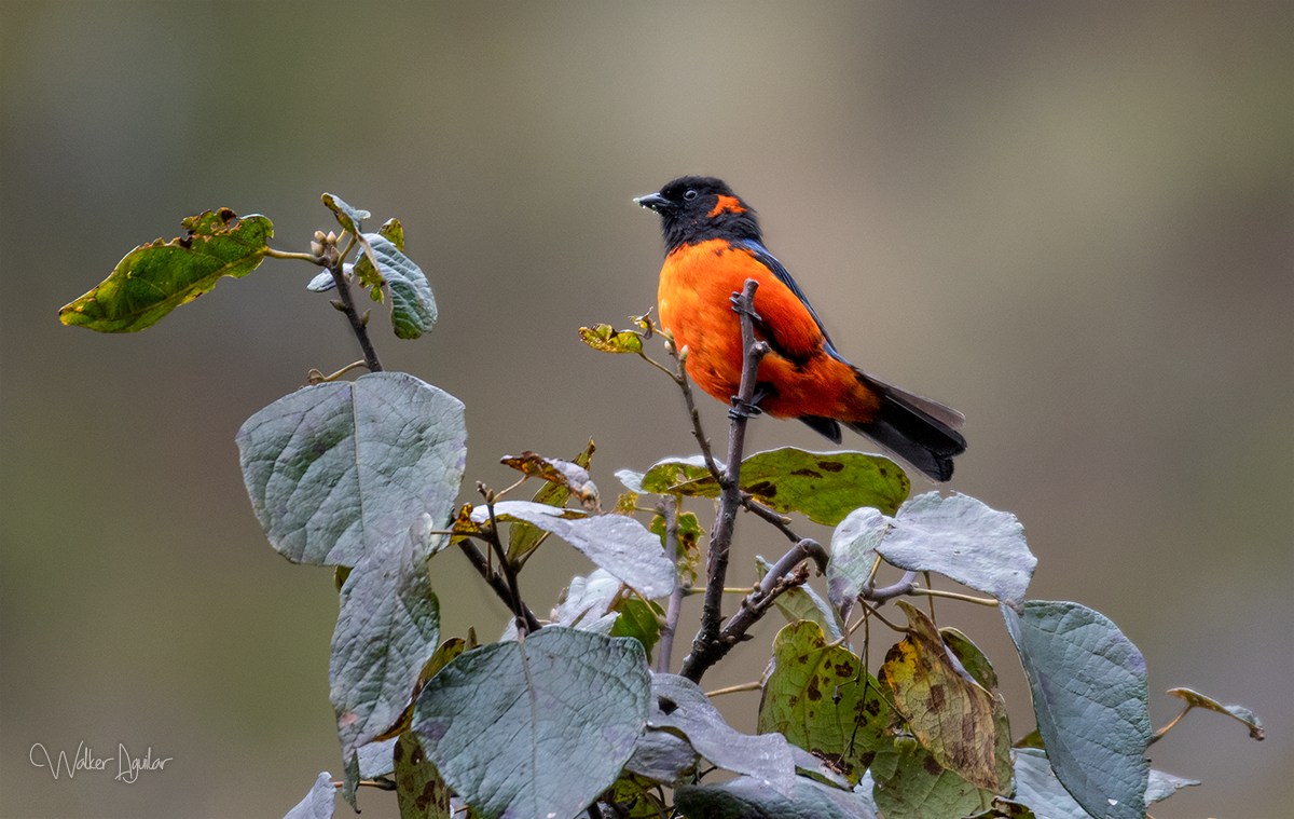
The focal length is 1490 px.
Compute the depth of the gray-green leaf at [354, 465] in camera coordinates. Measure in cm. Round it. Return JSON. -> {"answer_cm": 54}
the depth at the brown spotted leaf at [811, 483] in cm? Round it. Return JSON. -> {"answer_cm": 67}
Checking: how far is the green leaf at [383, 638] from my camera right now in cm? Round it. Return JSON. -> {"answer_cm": 52}
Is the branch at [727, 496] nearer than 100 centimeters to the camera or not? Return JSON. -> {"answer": true}
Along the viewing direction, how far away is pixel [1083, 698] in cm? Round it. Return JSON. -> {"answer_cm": 55}
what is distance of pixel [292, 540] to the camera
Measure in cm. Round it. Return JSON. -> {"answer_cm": 53}
